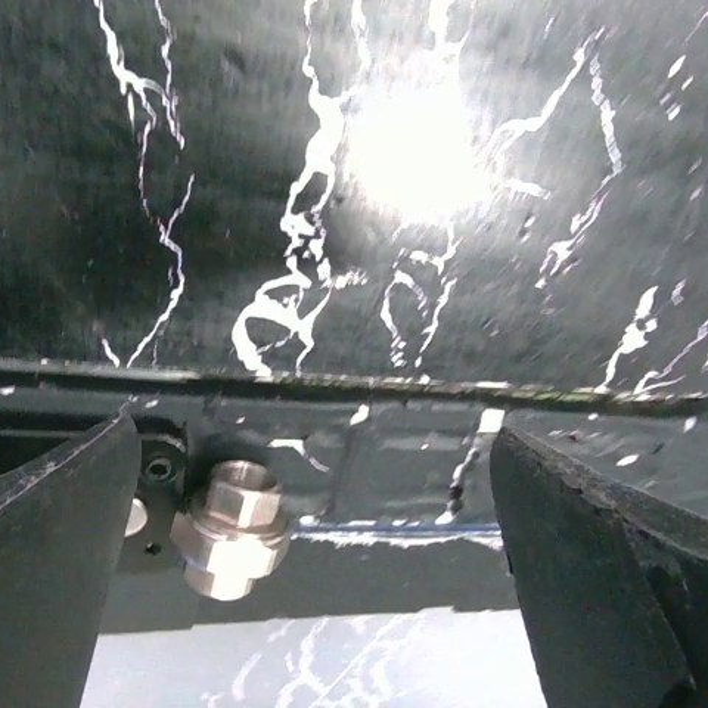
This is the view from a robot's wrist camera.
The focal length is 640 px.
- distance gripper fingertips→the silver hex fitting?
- 80 mm
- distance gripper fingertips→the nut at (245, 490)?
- 76 mm
